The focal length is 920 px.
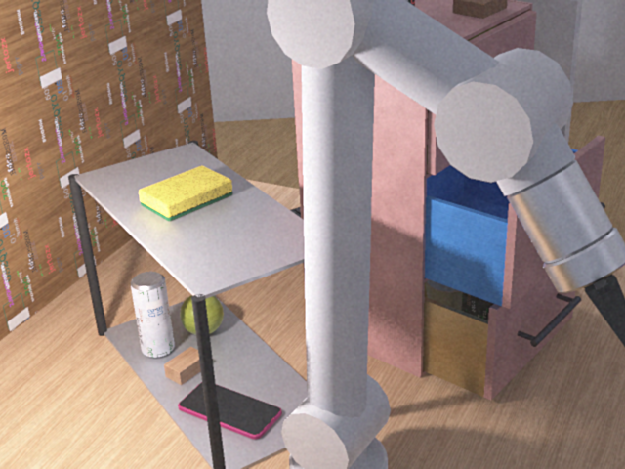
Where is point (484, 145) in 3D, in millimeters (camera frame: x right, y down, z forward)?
(161, -83, 863)

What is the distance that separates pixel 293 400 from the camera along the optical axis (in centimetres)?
136.6

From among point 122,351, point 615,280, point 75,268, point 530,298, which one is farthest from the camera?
point 75,268

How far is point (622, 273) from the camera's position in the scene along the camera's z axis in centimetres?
164.0

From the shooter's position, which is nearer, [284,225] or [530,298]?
[284,225]

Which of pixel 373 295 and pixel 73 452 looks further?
pixel 373 295

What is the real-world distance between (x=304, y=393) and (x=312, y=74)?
1.984 feet

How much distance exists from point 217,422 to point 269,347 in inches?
12.42

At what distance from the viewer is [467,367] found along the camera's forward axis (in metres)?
1.348

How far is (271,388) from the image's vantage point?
1.392 m

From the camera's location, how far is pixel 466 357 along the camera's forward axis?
1.340 metres

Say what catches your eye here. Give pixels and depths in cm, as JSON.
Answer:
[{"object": "sponge", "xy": [186, 192], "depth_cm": 128.0}, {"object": "phone", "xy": [233, 410], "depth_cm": 133.7}, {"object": "block", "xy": [183, 366], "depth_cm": 140.7}, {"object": "can", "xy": [152, 314], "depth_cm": 142.6}]

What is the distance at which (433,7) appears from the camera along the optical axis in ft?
4.425

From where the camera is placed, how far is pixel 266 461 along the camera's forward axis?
126.2 centimetres

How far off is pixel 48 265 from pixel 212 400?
58.8 centimetres

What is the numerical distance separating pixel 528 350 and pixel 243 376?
1.430ft

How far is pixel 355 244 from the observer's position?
1.015m

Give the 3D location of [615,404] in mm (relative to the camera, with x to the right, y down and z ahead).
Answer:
(437, 244, 1335)
